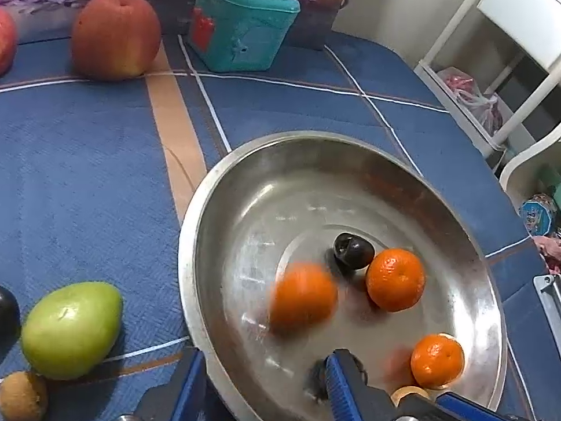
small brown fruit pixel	(24, 397)
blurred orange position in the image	(302, 299)
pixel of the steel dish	(476, 260)
